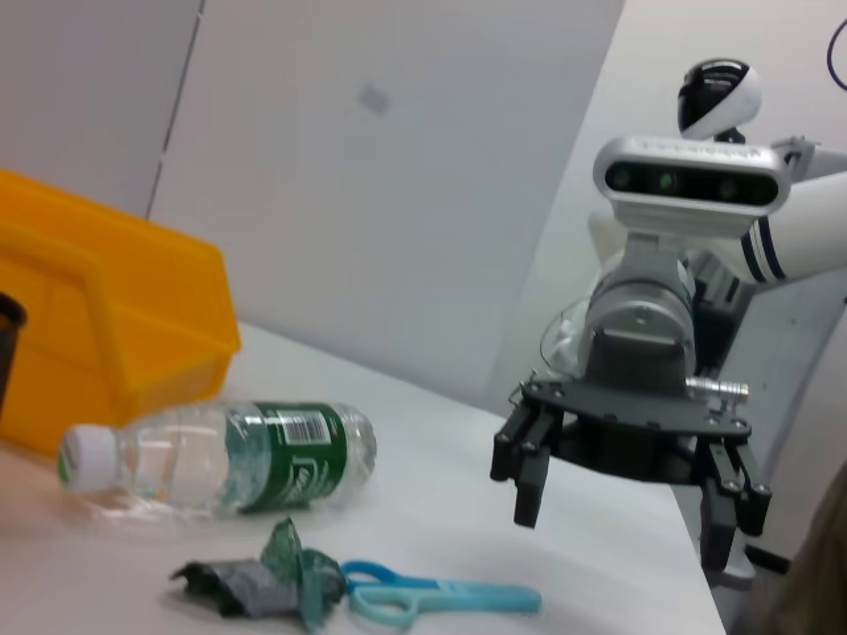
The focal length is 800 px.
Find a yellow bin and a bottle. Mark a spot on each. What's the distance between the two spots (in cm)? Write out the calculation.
Yellow bin: at (107, 319), depth ~ 41.1 cm
Bottle: at (225, 461), depth ~ 41.6 cm
Difference in the image plane ~ 9.3 cm
Depth difference = 41.6 - 41.1 = 0.5 cm
Total distance = sqrt(difference in the image plane**2 + depth difference**2) = sqrt(9.3**2 + 0.5**2) = 9.3 cm
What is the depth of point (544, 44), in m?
0.77
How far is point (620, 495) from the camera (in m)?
0.70
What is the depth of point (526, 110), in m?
0.78
